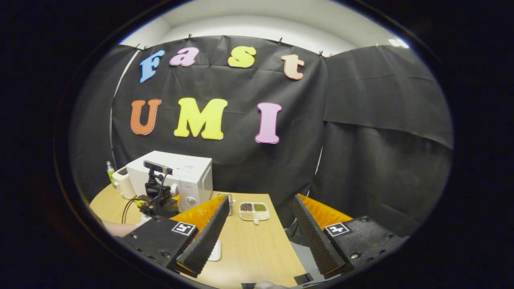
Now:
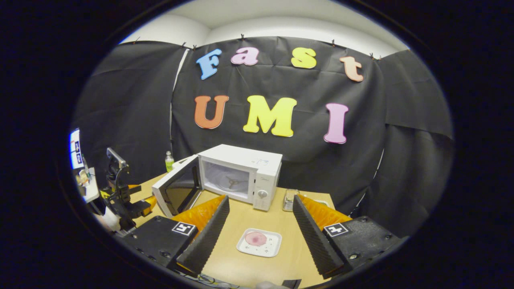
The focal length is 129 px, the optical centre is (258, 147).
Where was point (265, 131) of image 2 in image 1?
[195, 134]
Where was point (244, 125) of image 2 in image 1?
[175, 129]
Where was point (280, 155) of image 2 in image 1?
[209, 160]
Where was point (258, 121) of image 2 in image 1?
[188, 124]
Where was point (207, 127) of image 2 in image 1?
[141, 133]
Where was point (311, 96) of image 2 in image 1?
[243, 97]
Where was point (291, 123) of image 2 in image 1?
[221, 125]
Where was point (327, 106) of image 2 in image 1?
[259, 105]
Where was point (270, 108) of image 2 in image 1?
[200, 110]
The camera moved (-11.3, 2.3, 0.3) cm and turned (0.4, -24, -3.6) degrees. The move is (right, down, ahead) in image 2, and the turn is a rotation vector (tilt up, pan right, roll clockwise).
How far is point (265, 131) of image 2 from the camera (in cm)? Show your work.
Same point in image 1: (195, 134)
Lens distortion: too large to triangulate
Estimated depth: about 91.6 cm
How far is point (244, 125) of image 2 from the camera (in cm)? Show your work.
Same point in image 1: (175, 129)
Lens distortion: too large to triangulate
Estimated depth: about 92.4 cm
